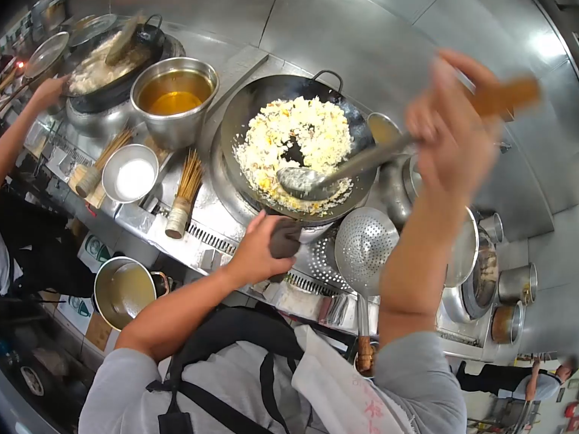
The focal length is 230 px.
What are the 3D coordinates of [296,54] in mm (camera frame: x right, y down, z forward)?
(24, -788, 923)

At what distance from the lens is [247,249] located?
0.387 m

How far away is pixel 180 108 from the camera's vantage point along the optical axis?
574 mm

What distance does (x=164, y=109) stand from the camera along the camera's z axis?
1.831 ft

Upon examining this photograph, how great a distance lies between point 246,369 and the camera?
0.238 meters

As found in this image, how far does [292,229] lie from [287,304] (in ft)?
1.036

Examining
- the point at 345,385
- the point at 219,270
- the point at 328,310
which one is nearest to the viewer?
the point at 345,385

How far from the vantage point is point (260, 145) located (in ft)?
2.054

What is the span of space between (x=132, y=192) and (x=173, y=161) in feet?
0.617

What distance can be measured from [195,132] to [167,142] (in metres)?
0.093

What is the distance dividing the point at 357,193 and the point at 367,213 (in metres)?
0.144

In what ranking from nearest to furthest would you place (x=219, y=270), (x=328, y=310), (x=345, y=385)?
1. (x=345, y=385)
2. (x=219, y=270)
3. (x=328, y=310)

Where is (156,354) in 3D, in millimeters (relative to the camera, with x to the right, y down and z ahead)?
(-220, 219, 282)

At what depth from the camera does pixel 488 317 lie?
907mm

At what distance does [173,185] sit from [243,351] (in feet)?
1.858

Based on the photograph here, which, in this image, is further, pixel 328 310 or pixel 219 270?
pixel 328 310

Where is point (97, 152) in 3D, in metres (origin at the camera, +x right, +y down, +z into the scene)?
(-0.682, -0.232, 0.591)

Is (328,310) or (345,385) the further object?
(328,310)

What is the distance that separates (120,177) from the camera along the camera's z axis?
0.519m

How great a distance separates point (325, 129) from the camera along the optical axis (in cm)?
69.9

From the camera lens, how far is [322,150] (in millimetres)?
691

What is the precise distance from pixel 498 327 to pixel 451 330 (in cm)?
48.3
